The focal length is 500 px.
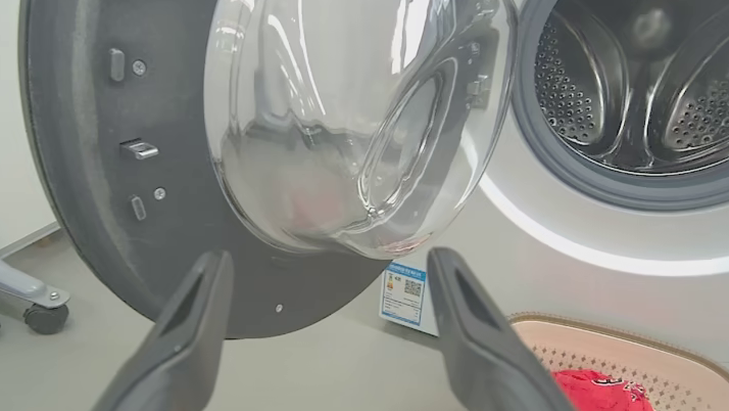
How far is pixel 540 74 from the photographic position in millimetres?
608

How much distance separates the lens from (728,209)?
560 millimetres

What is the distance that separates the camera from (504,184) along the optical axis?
2.083 feet

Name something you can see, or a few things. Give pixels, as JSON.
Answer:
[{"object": "door", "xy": [96, 125]}]

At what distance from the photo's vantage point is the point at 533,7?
0.56 metres
